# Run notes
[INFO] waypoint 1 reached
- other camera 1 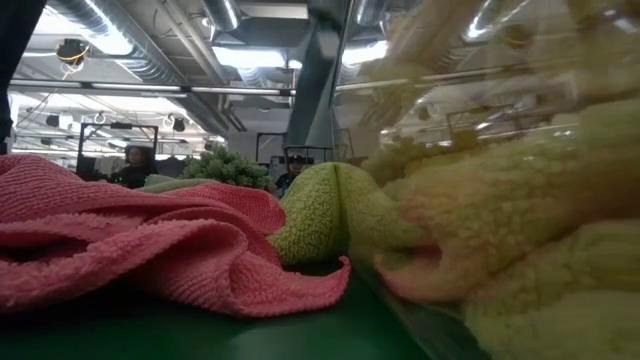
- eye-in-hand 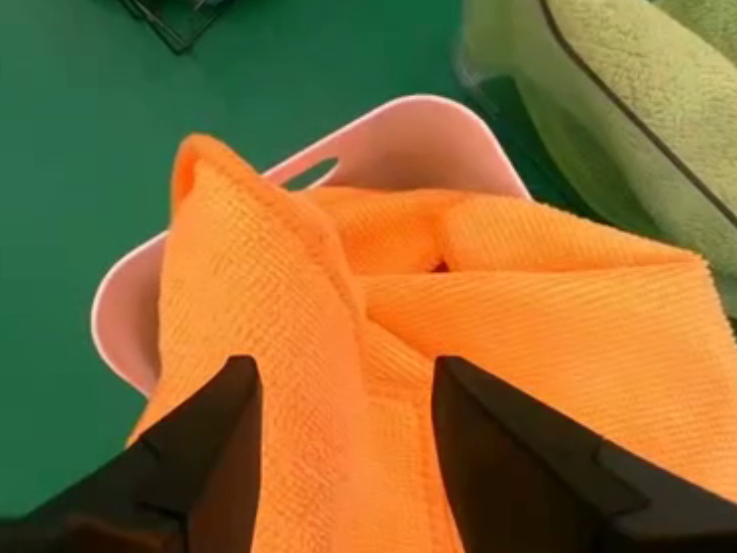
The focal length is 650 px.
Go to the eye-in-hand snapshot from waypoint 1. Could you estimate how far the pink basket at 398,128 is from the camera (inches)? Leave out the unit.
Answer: 8.3
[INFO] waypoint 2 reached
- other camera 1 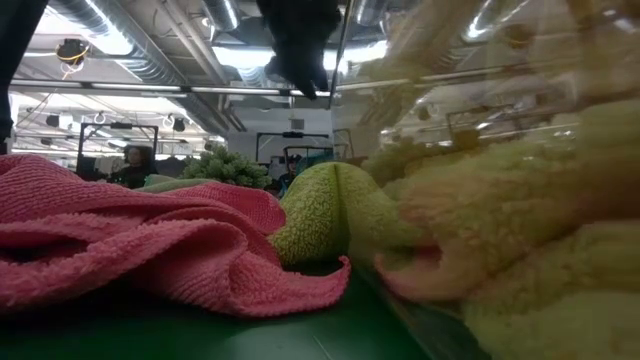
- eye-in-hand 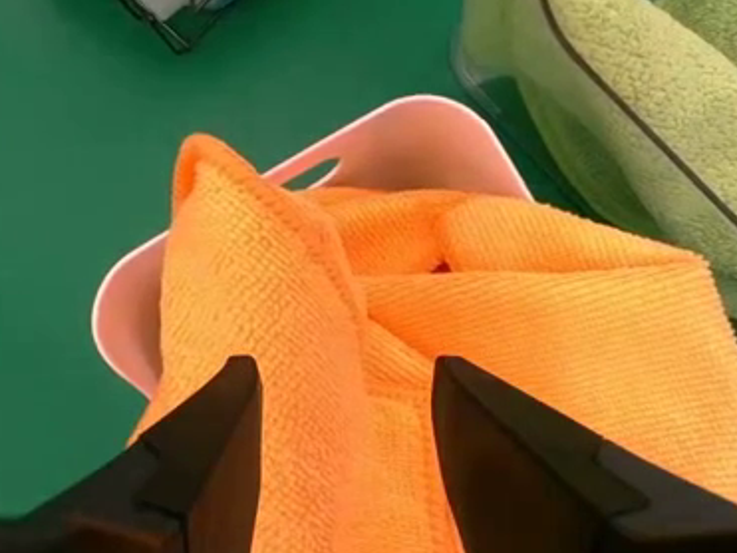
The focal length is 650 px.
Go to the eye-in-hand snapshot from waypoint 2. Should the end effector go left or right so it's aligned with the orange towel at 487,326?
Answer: right
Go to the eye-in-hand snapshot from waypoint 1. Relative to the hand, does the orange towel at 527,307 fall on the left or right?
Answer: right
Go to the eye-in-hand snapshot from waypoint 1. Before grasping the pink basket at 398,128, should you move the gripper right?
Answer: yes
